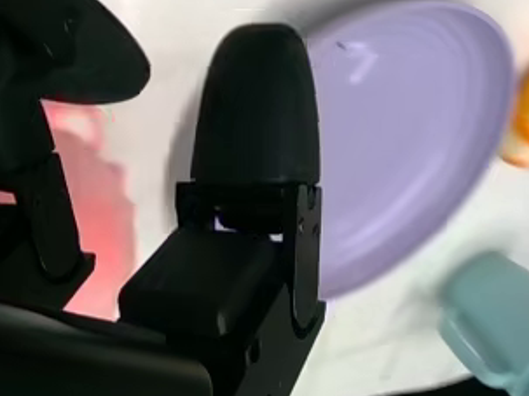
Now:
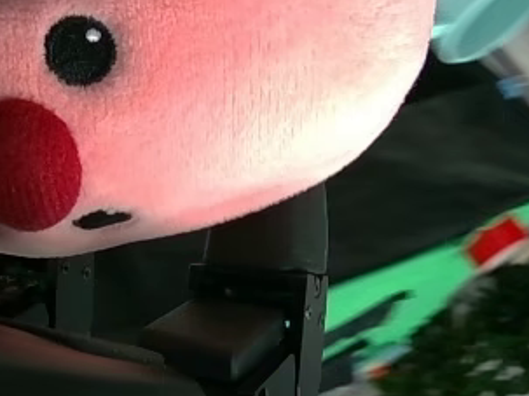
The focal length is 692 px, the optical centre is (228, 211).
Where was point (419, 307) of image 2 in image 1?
out of view
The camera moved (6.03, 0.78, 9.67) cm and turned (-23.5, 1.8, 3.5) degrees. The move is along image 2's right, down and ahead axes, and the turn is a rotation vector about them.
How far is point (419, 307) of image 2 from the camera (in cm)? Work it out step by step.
Same point in image 1: out of view, so can't triangulate
Depth by eye: about 137.8 cm
